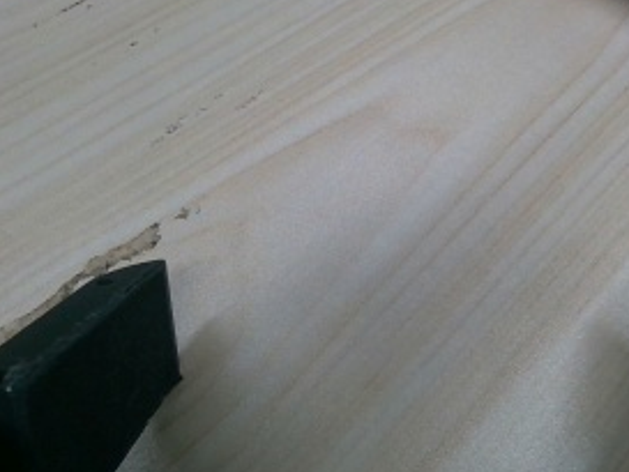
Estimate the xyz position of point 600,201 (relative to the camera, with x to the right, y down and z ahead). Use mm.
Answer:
(66, -8, 108)

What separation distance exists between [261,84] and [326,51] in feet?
0.067

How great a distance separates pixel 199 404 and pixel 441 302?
5.1 cm

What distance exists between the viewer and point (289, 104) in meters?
0.131

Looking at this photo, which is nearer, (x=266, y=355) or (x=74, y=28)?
(x=266, y=355)

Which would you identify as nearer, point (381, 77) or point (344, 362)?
point (344, 362)

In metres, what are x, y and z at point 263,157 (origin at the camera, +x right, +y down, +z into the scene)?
(-0.012, -0.019, 0.123)

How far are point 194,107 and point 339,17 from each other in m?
0.049

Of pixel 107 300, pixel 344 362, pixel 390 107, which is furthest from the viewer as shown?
pixel 390 107

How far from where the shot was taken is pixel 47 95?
139 mm

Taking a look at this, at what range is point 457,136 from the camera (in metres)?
0.121

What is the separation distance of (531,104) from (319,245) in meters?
0.066

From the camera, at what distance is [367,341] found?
0.099m

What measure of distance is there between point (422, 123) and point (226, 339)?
70 mm

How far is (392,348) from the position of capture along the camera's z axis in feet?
0.322

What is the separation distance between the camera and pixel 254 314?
0.105 m

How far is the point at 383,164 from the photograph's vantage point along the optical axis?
119 mm

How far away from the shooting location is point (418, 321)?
100 millimetres

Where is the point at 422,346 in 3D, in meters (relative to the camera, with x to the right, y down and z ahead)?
(0.022, 0.022, 0.098)

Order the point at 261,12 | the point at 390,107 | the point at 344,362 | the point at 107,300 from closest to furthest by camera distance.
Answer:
1. the point at 107,300
2. the point at 344,362
3. the point at 390,107
4. the point at 261,12

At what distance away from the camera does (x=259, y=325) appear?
10.3 centimetres

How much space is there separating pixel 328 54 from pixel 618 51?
0.080 meters
